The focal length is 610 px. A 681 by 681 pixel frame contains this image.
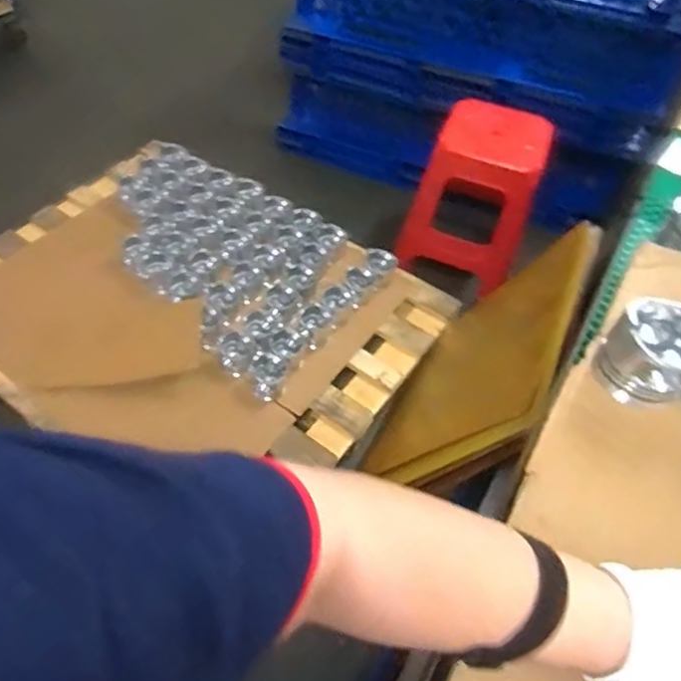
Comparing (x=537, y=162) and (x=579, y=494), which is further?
(x=537, y=162)

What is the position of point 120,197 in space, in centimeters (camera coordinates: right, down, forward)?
(-75.1, -48.7, 200.3)

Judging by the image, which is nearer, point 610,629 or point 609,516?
point 610,629

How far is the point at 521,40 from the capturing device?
223.9 centimetres

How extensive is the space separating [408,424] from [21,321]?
1180 millimetres

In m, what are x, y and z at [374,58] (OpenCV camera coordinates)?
(0.129, -1.138, 2.469)

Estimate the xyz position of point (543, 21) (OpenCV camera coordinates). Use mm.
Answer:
(690, -1104, 2178)

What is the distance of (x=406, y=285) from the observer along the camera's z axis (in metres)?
2.040

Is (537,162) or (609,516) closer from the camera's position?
(609,516)

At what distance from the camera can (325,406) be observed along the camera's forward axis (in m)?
1.648

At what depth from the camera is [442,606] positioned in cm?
34.6

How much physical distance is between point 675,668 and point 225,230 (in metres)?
1.801

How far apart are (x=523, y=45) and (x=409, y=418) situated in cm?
147.0

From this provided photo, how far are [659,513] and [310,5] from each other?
7.271 ft

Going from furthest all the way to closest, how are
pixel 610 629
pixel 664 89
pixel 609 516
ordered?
1. pixel 664 89
2. pixel 609 516
3. pixel 610 629

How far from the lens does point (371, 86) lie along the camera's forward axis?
2604mm

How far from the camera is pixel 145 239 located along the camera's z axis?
190.2cm

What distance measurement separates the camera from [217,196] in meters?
2.100

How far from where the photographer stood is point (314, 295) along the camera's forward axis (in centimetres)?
181.8

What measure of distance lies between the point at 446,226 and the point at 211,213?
787mm

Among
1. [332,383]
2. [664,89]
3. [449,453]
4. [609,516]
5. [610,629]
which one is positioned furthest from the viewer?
[664,89]

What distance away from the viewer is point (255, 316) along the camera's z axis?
68.72 inches

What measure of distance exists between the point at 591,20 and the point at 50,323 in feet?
6.536
